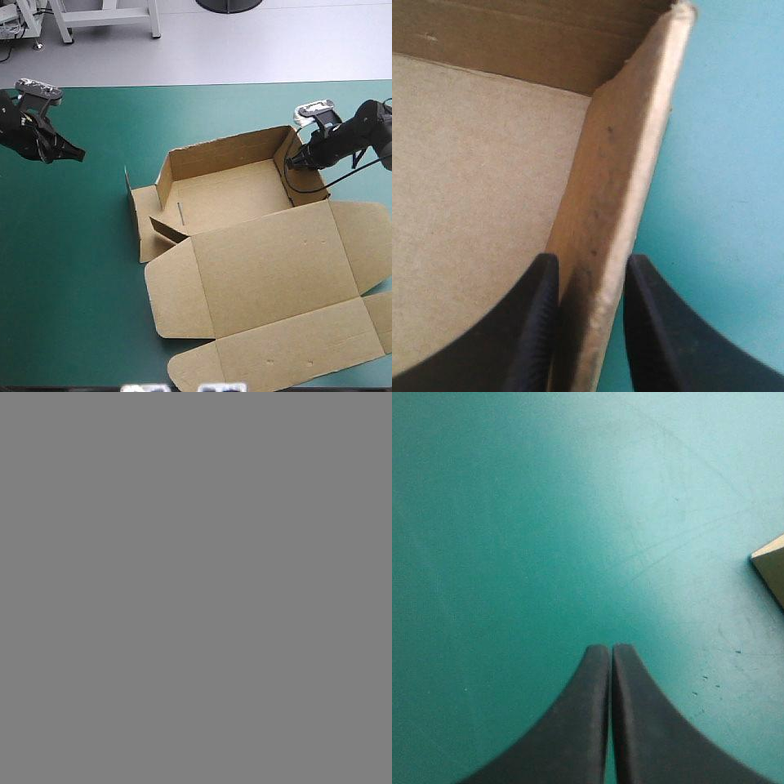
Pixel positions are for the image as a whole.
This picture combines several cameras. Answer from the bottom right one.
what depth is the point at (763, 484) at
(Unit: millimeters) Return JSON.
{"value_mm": 299}
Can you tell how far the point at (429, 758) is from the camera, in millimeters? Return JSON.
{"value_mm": 329}
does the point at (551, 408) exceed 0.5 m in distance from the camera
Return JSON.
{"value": false}
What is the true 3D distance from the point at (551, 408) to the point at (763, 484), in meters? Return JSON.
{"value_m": 0.178}
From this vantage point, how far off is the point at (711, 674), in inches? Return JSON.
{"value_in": 11.8}
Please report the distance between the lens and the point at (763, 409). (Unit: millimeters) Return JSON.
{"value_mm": 301}
